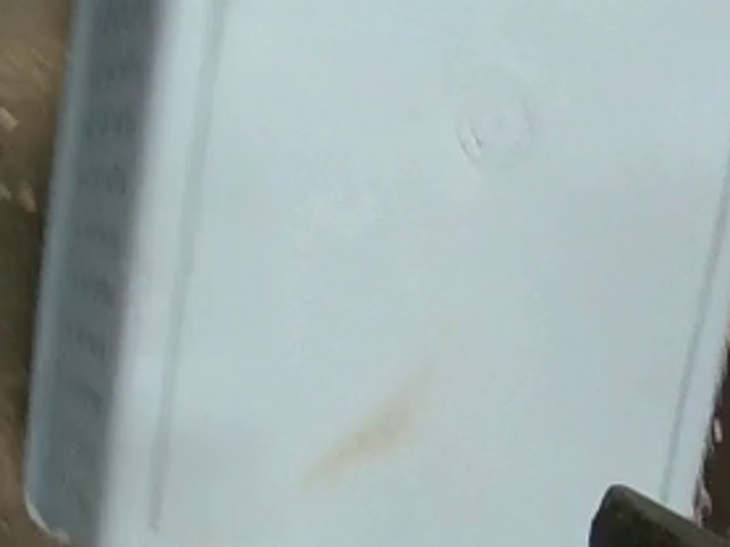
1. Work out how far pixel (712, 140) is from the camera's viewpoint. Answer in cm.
About 31.5 centimeters.
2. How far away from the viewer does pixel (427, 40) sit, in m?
About 0.273 meters.
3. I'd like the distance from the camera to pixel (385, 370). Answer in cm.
About 27.7 centimeters.
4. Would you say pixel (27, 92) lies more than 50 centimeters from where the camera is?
No.
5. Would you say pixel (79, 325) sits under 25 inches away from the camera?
Yes.
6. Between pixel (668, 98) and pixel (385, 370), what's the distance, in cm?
About 11.6 centimeters.
